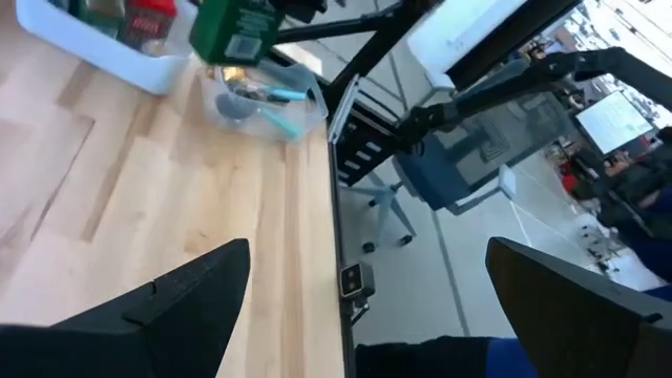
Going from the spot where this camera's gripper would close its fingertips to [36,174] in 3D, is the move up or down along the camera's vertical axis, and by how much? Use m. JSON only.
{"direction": "up", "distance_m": 0.037}

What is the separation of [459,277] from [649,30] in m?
3.657

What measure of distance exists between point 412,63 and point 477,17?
0.871 meters

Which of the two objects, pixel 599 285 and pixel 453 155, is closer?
pixel 599 285

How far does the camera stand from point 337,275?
52.7cm

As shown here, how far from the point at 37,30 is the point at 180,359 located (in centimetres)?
52.7

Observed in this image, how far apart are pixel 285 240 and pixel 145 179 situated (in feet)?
0.654

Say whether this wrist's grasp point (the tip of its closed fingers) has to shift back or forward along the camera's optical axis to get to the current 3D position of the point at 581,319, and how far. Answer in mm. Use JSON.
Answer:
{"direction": "back", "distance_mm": 40}

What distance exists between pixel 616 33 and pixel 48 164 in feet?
17.174

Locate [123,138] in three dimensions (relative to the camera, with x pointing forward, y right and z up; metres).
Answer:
(0.418, -0.267, 0.067)

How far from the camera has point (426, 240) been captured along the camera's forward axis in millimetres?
2361

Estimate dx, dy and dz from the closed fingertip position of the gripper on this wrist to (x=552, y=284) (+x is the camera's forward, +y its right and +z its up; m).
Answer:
(-0.032, 0.039, -0.002)

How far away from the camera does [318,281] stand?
1.636 ft

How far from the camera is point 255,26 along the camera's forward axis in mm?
267

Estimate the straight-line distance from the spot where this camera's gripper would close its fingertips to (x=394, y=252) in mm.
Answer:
2008

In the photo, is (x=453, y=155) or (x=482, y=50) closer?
(x=453, y=155)

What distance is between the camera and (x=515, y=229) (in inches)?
140.11

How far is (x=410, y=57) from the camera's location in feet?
14.292

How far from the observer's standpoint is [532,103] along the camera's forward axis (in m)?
1.720

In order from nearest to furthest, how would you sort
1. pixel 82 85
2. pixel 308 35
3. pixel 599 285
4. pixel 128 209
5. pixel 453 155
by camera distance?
1. pixel 599 285
2. pixel 128 209
3. pixel 82 85
4. pixel 308 35
5. pixel 453 155

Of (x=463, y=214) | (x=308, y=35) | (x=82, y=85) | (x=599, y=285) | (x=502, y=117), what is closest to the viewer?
(x=599, y=285)

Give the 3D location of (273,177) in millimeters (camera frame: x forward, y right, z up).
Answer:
(550, -106, 23)

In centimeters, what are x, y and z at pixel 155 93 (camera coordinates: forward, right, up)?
(48.1, -26.1, 14.0)

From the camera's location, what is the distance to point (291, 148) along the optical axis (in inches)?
24.34

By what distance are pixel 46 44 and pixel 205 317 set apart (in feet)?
1.704

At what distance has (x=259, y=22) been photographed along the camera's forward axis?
0.266 metres

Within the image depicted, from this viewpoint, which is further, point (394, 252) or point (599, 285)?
point (394, 252)
